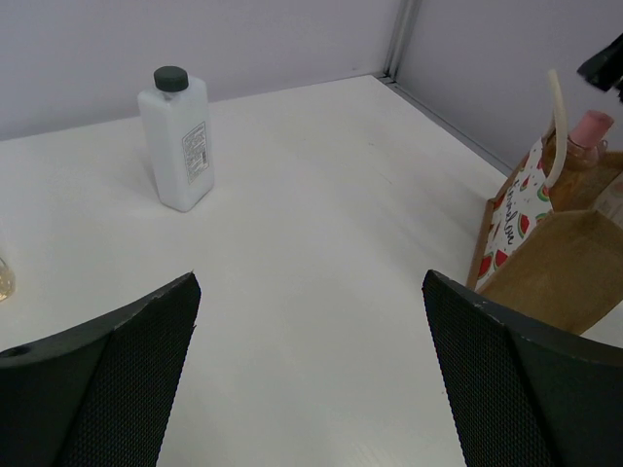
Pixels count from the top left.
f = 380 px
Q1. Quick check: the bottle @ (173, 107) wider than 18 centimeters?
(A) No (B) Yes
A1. (A)

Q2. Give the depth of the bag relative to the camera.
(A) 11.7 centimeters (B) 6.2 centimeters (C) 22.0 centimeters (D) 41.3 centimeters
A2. (D)

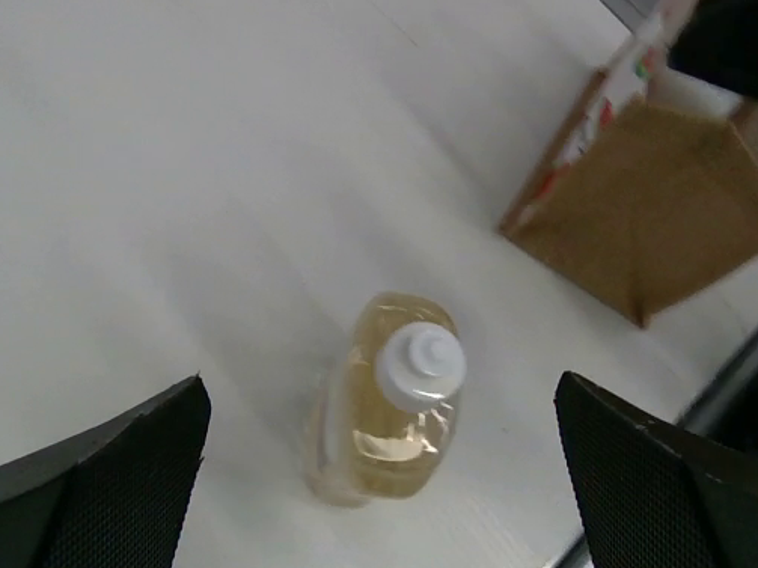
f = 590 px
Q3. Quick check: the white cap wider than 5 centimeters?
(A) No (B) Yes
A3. (A)

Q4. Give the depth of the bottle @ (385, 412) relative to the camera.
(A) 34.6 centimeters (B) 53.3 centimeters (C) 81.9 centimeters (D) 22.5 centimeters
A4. (D)

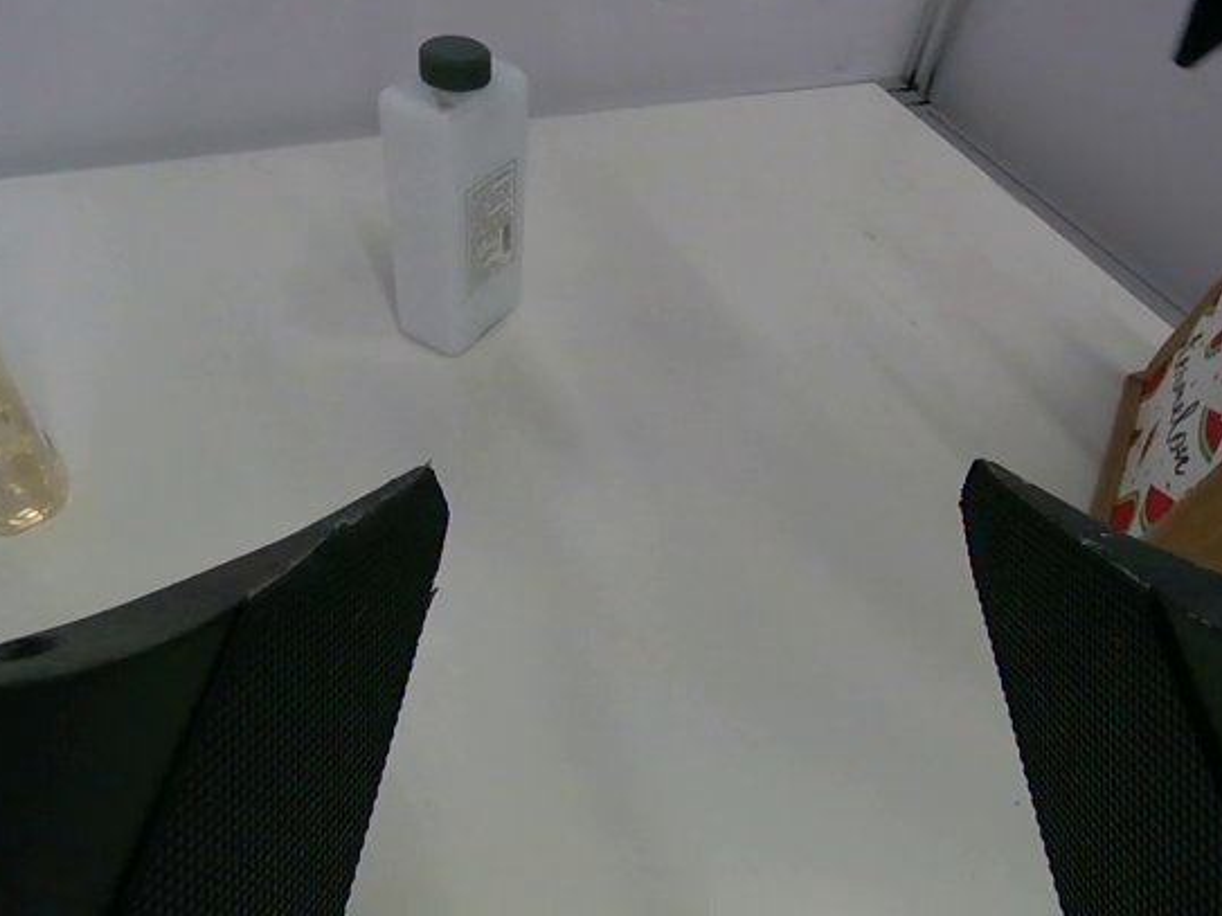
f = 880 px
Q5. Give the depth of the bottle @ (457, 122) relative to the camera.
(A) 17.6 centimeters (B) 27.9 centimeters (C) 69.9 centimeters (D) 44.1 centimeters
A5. (D)

